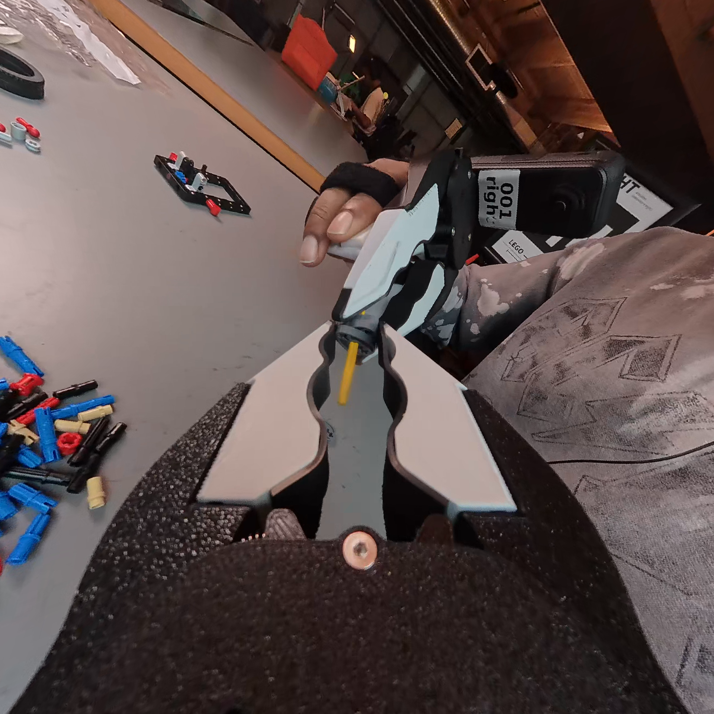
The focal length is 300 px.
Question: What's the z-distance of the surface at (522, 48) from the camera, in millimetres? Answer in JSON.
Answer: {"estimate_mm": 4406}

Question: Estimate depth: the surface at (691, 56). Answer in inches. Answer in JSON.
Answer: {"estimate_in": 108.9}

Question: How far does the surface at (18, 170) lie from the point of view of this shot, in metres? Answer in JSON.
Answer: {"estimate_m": 0.203}

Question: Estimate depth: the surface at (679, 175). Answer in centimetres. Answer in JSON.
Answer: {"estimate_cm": 339.7}

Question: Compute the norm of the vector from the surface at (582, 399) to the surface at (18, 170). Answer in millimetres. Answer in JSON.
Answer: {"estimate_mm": 441}

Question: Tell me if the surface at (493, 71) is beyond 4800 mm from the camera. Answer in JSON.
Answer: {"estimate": false}

